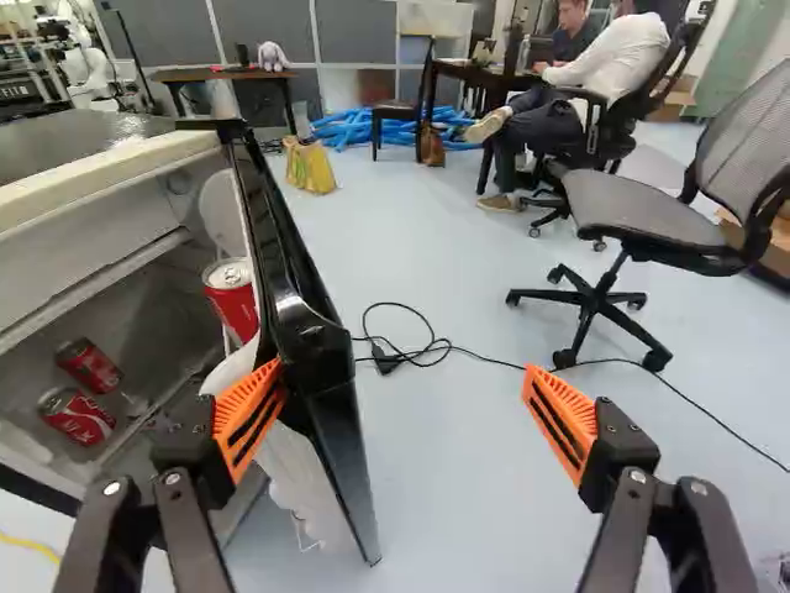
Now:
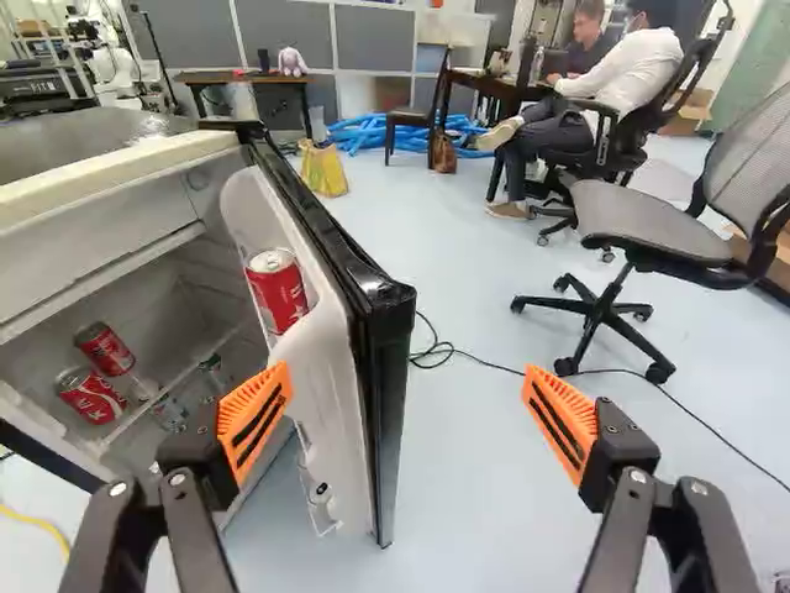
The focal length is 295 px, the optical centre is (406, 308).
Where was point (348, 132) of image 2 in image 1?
[334, 128]
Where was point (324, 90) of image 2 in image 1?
[306, 85]
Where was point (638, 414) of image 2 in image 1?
[637, 403]
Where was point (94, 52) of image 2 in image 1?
[66, 53]
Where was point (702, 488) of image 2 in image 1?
on the gripper
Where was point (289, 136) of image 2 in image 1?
[273, 133]
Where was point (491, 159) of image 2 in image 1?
[480, 151]
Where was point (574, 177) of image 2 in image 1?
[564, 166]
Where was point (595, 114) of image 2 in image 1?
[584, 102]
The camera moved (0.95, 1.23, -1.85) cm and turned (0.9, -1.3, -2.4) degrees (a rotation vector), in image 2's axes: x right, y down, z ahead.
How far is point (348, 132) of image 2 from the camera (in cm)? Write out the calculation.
In image 1: (334, 128)
Lens distortion: small
Without the rotation = (334, 128) rotated by (-0.9, 1.3, 2.4) degrees = (349, 132)
Disparity in x = 349 - 348 = 1 px, too small to triangulate
Depth ≈ 316.3 cm
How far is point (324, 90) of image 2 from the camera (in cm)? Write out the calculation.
In image 1: (306, 85)
Lens distortion: small
Without the rotation = (306, 85) rotated by (-0.9, 1.3, 2.4) degrees = (324, 90)
Disparity in x = 324 - 324 = 0 px, too small to triangulate
Depth ≈ 308.8 cm
